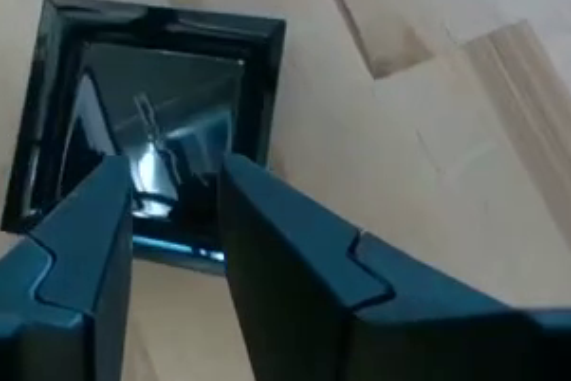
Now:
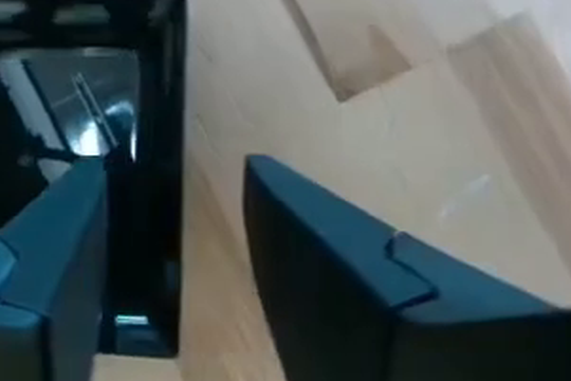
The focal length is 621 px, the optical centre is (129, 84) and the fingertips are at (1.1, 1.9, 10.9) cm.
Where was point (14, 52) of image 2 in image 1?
[150, 51]
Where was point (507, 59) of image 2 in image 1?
[510, 55]
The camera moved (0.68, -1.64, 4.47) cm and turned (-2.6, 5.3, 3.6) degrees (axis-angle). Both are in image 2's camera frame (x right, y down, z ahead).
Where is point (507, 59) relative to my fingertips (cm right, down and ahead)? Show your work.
Match in image 1: (510, 55)
Lens distortion: small
Without the rotation = (510, 55) rotated by (2.6, -5.3, -3.6) degrees = (433, 8)
Shift in x = 433 - 507 = -74 px
Pixels from centre = 433 - 129 = 304 px
Depth = (focal length × move right - pixels from centre × move ahead) / shift = (621 × 0.68 - 304 × 4.47) / (-74) = (422.28 - 1358.88) / (-74) = -936.6 / (-74) = 12.7 cm
Right of the camera = (x - centre x) × depth / focal length = (507 - 129) × 12.7 / 621 = 7.7 cm
Down from the camera = (y - centre y) × depth / focal length = (59 - 84) × 12.7 / 621 = -0.5 cm
Offset = (right, down, depth) - fingertips = (7.7, -0.5, 12.7) - (1.1, 1.9, 10.9) = (6.6, -2.4, 1.8) cm
Between the fingers? no
